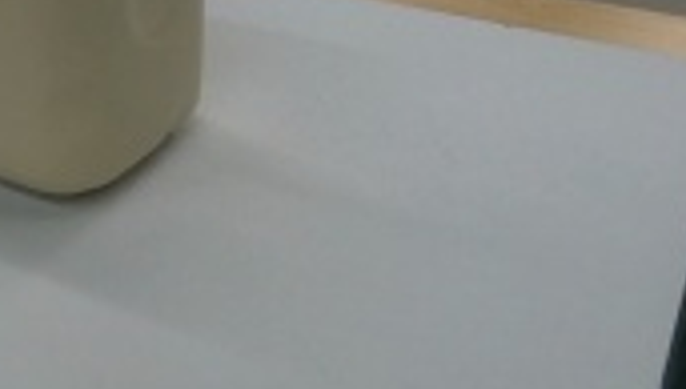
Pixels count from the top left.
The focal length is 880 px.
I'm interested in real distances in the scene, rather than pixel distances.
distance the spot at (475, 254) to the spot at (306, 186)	0.057 meters
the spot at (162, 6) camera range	0.259 meters
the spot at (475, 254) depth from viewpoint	0.263 meters
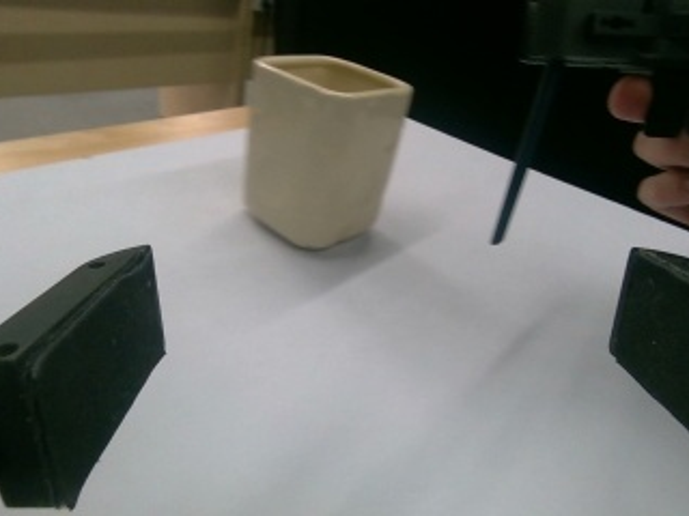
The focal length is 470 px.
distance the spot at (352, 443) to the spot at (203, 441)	0.063 meters
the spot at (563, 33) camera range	0.183 meters
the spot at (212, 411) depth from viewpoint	0.204 meters
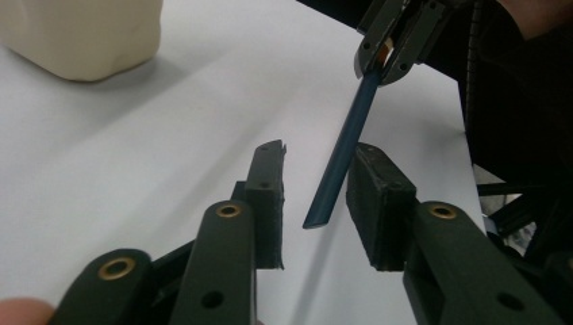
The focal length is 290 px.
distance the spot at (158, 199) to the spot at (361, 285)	0.119 meters
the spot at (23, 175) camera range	0.139 meters
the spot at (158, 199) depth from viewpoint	0.155 meters
